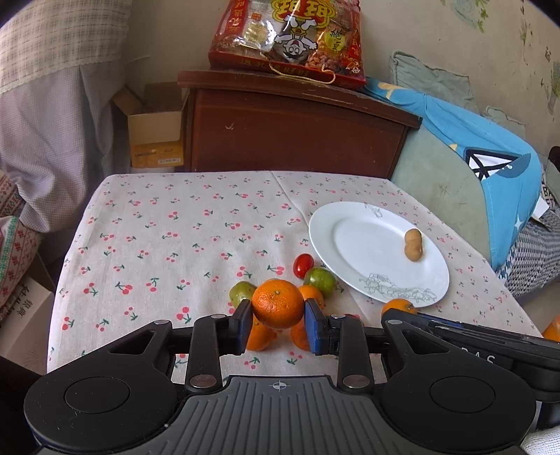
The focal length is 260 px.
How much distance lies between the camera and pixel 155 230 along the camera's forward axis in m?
0.282

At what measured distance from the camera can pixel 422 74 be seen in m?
0.613

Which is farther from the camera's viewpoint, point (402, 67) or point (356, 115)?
point (402, 67)

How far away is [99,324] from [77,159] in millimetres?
373

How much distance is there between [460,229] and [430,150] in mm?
177

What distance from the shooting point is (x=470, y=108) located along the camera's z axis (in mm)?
739

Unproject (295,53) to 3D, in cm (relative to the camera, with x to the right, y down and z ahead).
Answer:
(3.6, -44.8, 50.3)

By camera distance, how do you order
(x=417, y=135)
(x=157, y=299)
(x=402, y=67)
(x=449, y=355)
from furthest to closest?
(x=402, y=67)
(x=417, y=135)
(x=157, y=299)
(x=449, y=355)

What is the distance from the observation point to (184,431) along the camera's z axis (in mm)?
42

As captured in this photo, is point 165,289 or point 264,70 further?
point 264,70

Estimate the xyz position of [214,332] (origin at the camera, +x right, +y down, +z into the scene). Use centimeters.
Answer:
(-2.4, 3.2, 8.8)

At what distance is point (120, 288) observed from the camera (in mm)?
209

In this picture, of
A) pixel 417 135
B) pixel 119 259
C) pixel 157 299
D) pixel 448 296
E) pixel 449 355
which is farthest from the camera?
pixel 417 135

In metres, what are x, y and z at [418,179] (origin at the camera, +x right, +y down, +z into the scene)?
(0.297, -0.135, 0.497)

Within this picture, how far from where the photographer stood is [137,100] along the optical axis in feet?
1.992

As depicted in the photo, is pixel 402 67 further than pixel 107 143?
Yes

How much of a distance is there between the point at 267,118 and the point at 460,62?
3.339 ft

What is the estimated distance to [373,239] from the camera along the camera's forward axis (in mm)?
345

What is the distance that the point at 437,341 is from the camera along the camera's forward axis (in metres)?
0.072

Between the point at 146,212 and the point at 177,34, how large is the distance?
63.8cm

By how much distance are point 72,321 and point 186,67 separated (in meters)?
0.762

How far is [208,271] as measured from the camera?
0.252 m

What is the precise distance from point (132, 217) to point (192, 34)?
645 mm
